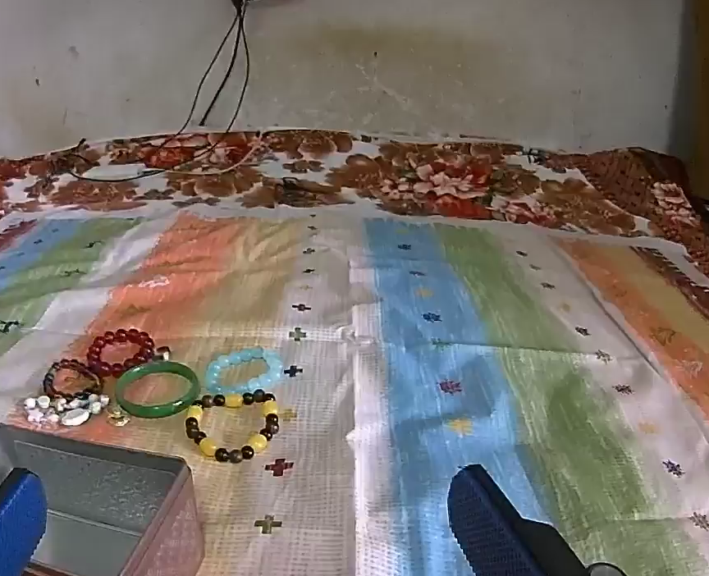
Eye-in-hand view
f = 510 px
Nearer to camera: the spot at x=93, y=429, or the spot at x=237, y=361?
The spot at x=93, y=429
Depth of the spot at x=276, y=333 from the viewer? I need it in millimetres.
486mm
which of the spot at x=674, y=503 and the spot at x=587, y=409 does the camera see from farther away
The spot at x=587, y=409
depth of the spot at x=262, y=185
I need it in millimetres.
976mm
I want to know how far the spot at x=386, y=433 is from the camera. I need it in millimetres.
370mm
Tell me how far it is between the spot at x=93, y=429 and the spot at x=276, y=333. I need it in millimetres.
201mm
